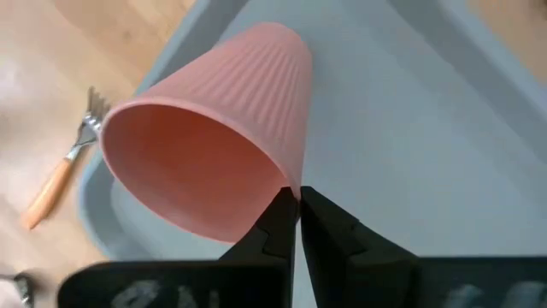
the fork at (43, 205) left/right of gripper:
left
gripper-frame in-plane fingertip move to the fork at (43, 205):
270 mm to the left / 107 mm down
